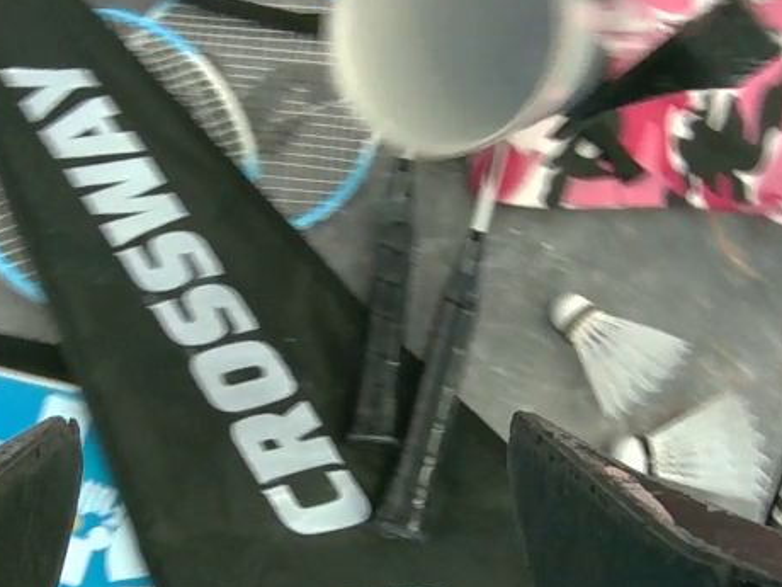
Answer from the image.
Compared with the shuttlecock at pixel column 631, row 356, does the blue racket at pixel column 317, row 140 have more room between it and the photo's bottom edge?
yes
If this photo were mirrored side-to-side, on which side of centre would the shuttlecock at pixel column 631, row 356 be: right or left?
left
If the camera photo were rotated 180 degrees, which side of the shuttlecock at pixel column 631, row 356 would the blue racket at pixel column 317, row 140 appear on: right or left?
right
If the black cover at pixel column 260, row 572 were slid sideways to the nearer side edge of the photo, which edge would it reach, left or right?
left
